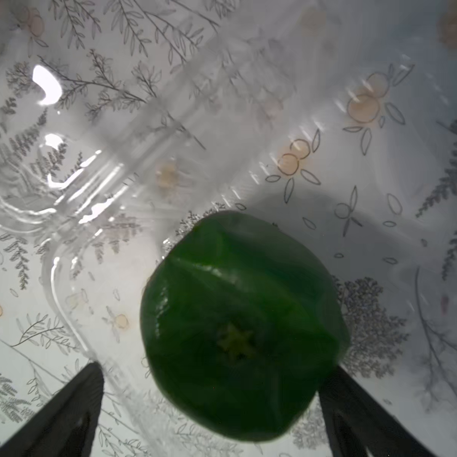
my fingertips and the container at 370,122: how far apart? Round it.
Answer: 12 cm
